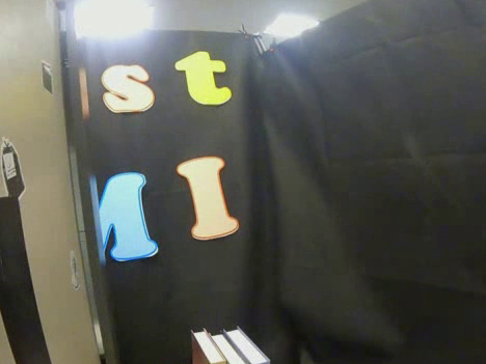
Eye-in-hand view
> How far back from the lens is the spot at column 235, row 129? Roughly is fine. Reply in plain English.
It's about 49 inches away.
> Measure the spot at column 245, row 24 to the spot at column 258, row 51, straight line. Roughly is fine. Reply in plain English.
It's about 12 inches.
> How far is the spot at column 186, row 306 beyond the spot at column 69, row 119 as seen from the camera? Roughly is fine. Reply in plain English.
Depth difference is 25 inches.
